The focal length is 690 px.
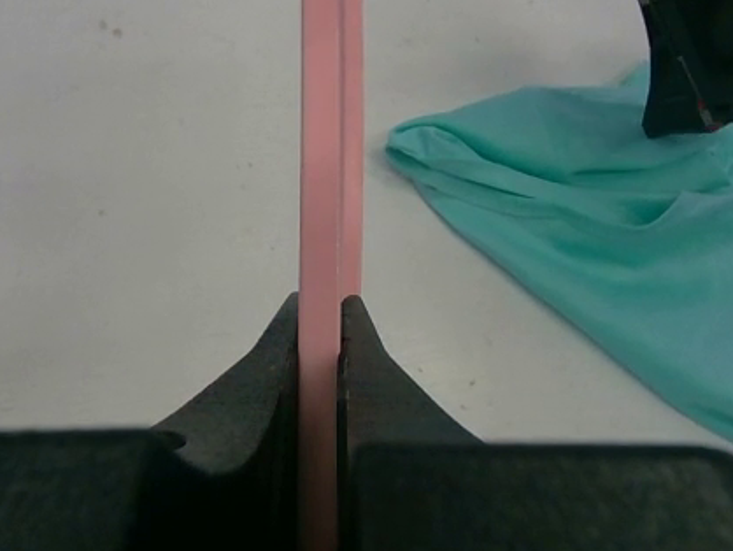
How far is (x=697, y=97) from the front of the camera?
0.416m

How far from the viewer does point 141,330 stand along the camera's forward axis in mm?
380

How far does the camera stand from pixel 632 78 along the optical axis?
0.540 meters

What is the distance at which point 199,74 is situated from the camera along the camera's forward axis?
1.474 feet

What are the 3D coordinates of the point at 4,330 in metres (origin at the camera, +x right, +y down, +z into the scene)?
(-0.192, 0.029, 0.361)

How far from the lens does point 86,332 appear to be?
1.221 feet

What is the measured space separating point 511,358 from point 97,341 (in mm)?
245

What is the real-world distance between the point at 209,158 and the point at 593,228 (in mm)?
258

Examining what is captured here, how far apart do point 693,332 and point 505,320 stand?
123mm

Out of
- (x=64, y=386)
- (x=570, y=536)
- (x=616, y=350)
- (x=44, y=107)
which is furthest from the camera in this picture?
(x=616, y=350)

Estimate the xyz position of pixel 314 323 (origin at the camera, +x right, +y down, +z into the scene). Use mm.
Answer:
(-8, 7, 107)

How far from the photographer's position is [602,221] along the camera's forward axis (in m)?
0.460

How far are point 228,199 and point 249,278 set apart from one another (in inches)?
2.11

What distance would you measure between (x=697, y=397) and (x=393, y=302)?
20.4cm

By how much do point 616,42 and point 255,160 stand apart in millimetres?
336

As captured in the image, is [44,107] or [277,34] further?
[277,34]

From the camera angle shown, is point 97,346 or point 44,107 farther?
point 44,107

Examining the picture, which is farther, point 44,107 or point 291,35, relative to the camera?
point 291,35

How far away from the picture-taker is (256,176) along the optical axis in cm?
43.3

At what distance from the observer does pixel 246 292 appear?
0.404 meters

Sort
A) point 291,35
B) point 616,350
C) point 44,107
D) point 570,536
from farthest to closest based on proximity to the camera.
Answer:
1. point 291,35
2. point 616,350
3. point 44,107
4. point 570,536

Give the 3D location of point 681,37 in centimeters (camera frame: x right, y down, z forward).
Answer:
(17.9, -13.5, 38.0)

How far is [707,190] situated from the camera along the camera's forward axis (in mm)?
490
